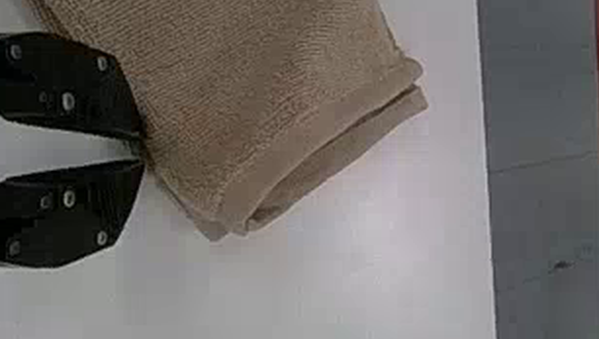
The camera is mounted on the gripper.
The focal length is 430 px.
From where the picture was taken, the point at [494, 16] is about 1.43 metres away.
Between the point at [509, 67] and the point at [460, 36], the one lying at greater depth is the point at [509, 67].
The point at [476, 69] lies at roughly 0.31 metres from the camera.
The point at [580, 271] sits 1.74 metres from the camera.
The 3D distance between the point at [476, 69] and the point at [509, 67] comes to 1.34 metres.
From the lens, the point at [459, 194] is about 0.31 metres away.
